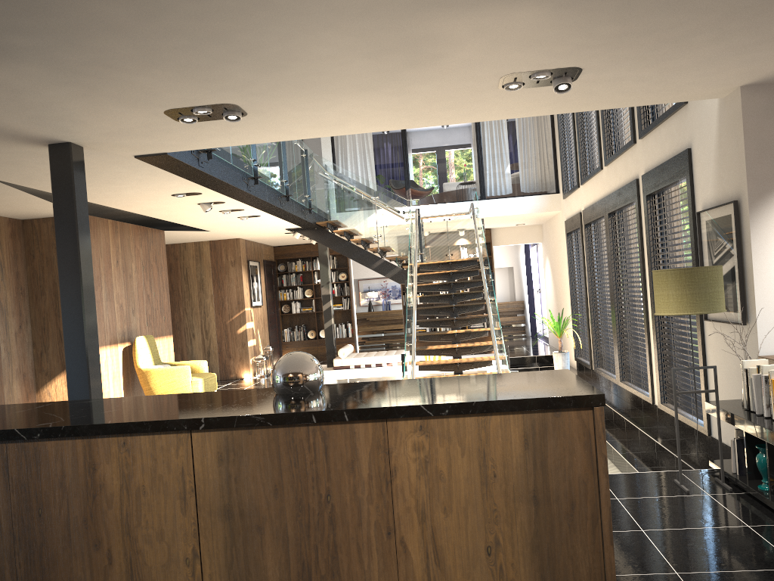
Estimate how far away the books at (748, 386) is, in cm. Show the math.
Edges: (751, 358), (754, 412)
Physical size ~ 35.1 cm
Apparent size = sqrt((754 - 751)**2 + (412 - 358)**2) = 54 px
Focal length ~ 670 px
Depth = focal length * physical size / apparent size = 670 * 35.1 / 54 = 435.5 cm
